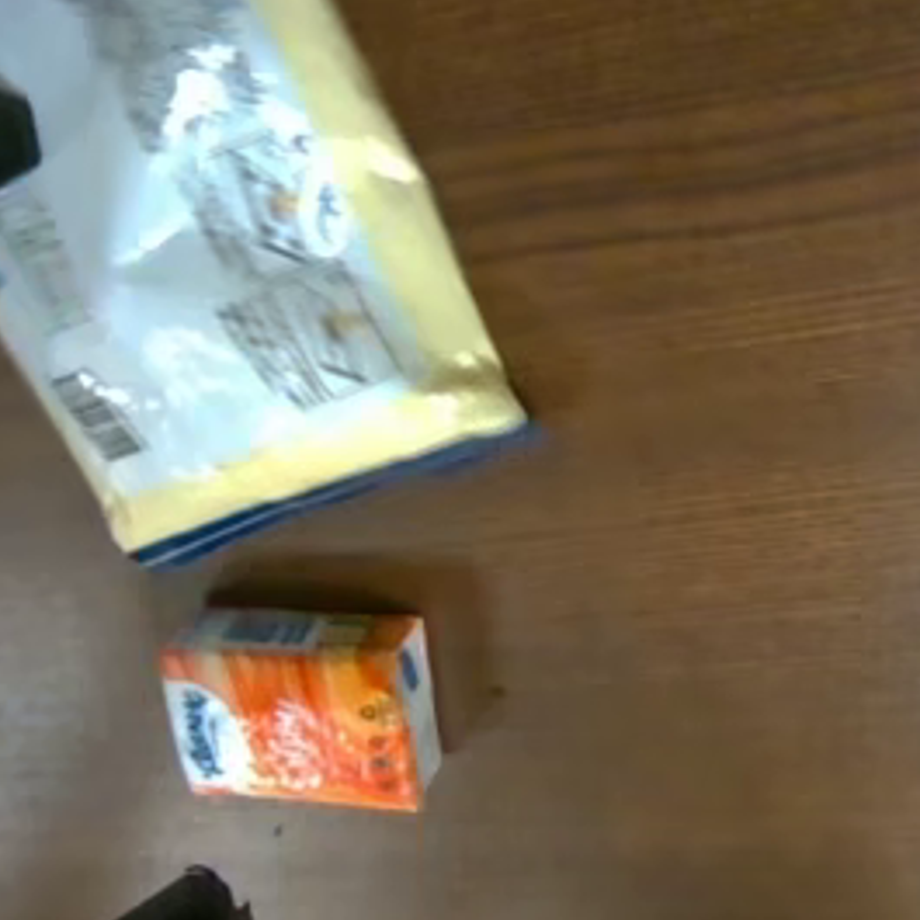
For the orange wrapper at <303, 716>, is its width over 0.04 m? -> yes
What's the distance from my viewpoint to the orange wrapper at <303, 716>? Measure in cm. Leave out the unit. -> 31.4
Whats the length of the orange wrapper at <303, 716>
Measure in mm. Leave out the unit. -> 76
